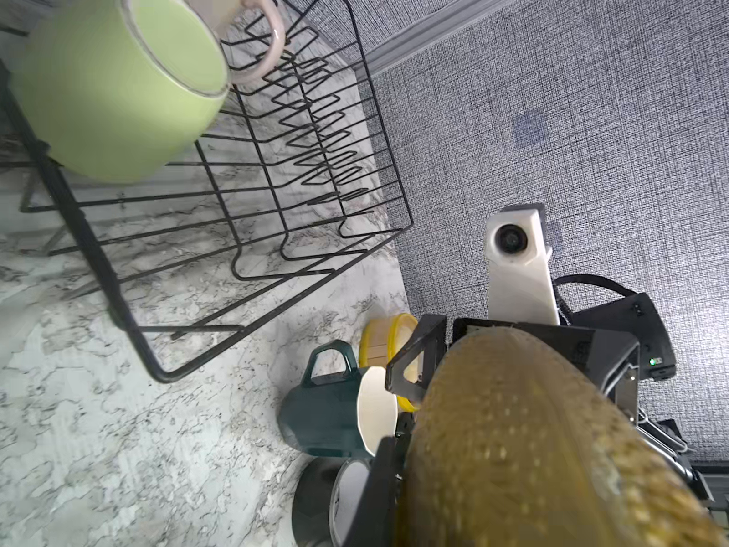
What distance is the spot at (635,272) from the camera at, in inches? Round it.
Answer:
23 inches
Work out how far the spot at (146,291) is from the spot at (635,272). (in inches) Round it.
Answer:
32 inches
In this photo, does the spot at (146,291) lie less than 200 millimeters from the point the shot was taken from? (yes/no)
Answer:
no
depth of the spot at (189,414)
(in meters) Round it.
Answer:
0.27 meters
